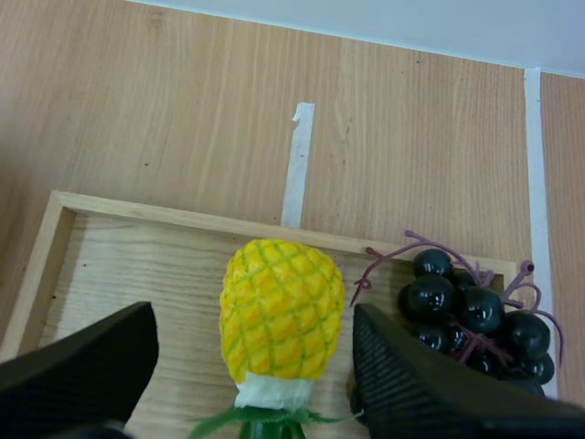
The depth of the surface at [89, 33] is 23.7 cm.
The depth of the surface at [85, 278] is 19.4 cm.
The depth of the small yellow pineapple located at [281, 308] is 14.3 cm.
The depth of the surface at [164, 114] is 22.9 cm.
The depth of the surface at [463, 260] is 17.8 cm.
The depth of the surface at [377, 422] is 8.9 cm.
